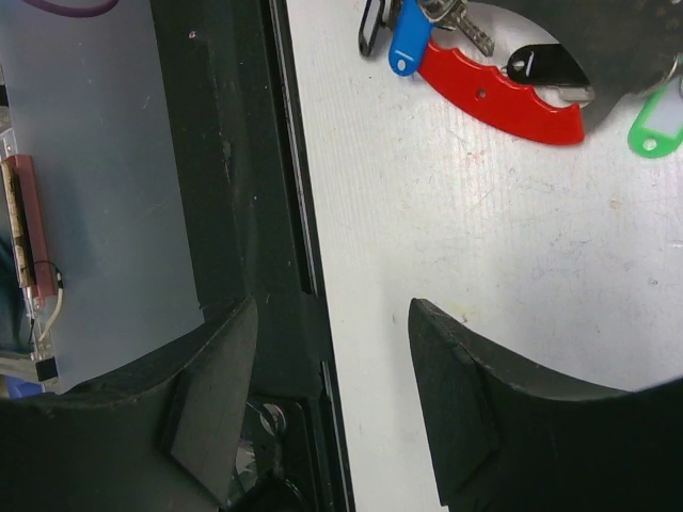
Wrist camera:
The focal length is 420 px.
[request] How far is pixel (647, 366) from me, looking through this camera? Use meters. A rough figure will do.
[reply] 0.21 m.
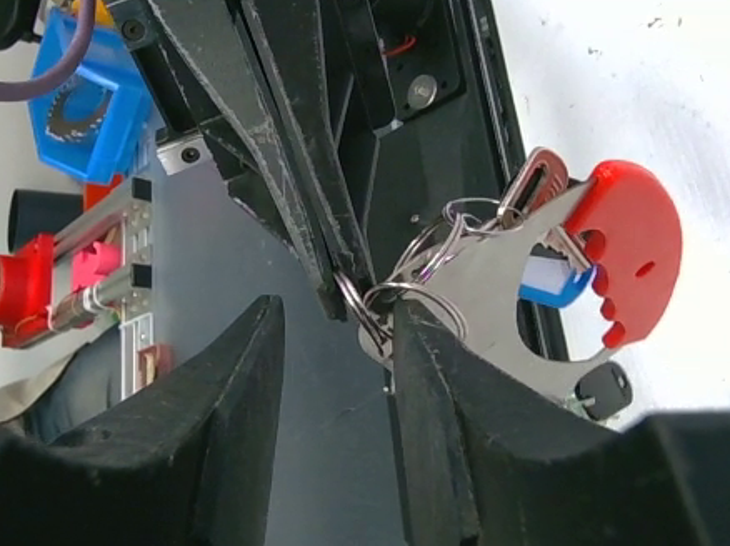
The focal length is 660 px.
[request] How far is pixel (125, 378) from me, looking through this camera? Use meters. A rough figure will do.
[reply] 0.84 m.
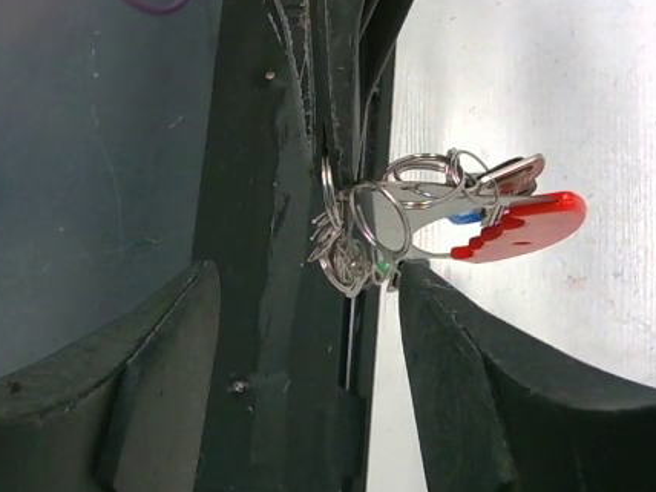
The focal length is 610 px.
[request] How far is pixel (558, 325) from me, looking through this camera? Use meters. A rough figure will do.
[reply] 0.38 m.
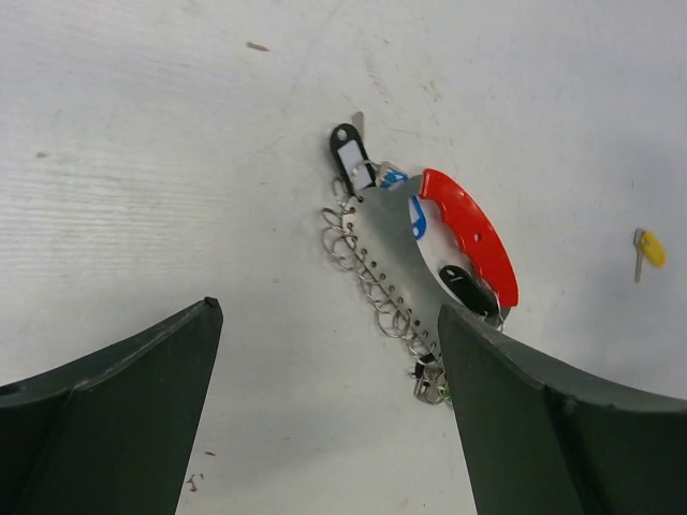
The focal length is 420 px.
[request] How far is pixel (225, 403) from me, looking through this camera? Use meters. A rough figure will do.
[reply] 0.22 m.
